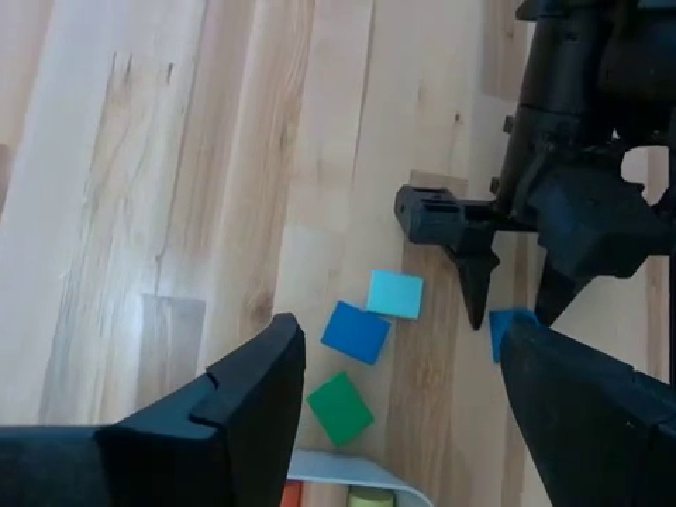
What is the distance between the camera and the blue block at (x=357, y=330)?
about 30.0cm
Jaw opening for the green block at (x=341, y=409)?
about 3.0cm
Hey, how wide's the blue block at (x=357, y=330)?
about 3.9cm
